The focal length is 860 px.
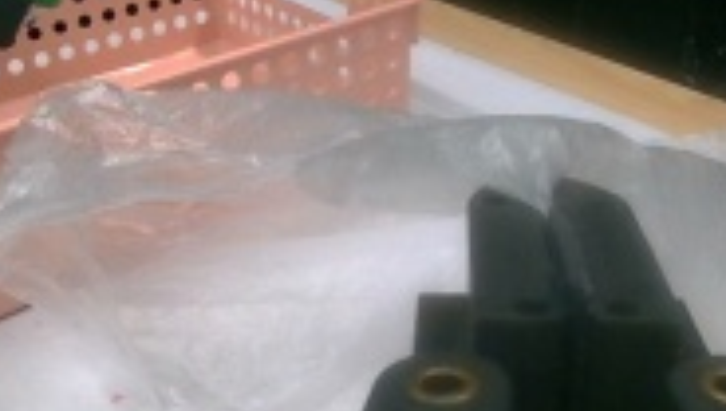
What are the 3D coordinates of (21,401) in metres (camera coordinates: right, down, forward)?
(-0.120, 0.070, 0.322)

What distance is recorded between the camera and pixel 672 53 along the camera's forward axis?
1.680 m

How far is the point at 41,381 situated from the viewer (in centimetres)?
33.0

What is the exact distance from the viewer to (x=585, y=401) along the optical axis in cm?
7.9

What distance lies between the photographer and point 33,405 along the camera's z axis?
0.320 m

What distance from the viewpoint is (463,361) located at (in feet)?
0.249

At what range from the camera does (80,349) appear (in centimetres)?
34.4

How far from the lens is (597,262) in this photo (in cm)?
8.9

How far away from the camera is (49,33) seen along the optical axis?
533 millimetres

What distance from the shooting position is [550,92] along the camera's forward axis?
527 millimetres
